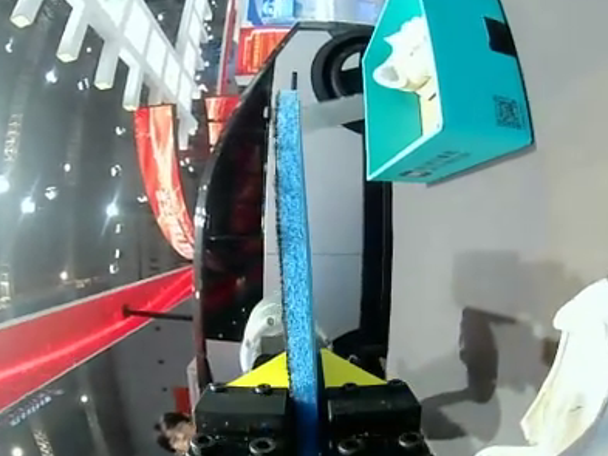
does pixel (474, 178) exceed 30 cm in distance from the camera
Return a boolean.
True

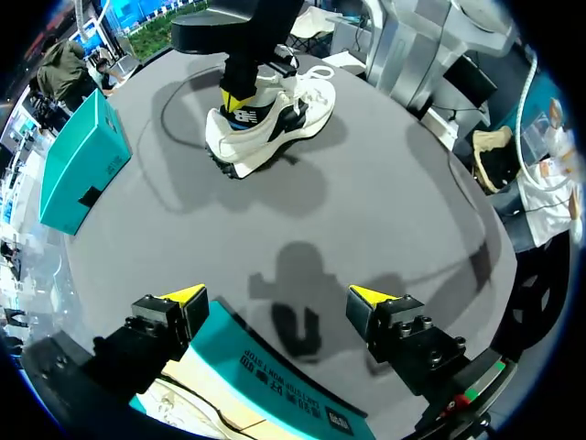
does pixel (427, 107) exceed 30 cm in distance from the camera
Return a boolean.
True

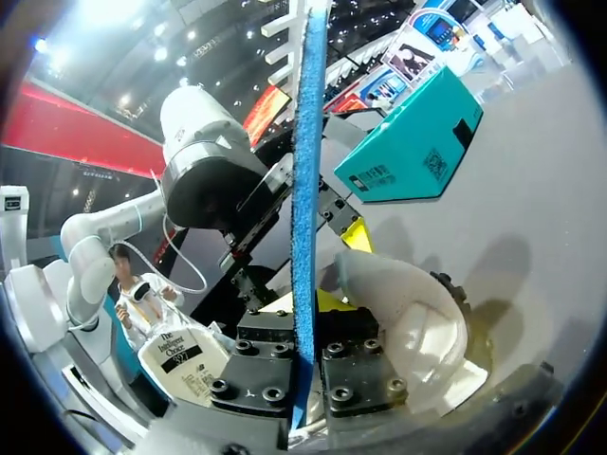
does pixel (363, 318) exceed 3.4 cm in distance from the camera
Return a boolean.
True

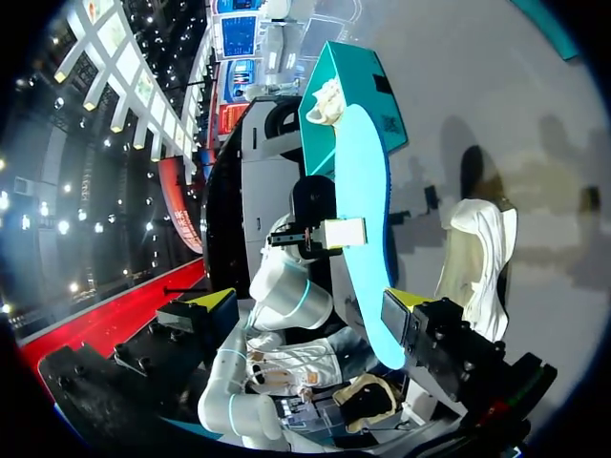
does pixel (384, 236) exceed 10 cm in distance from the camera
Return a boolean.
True

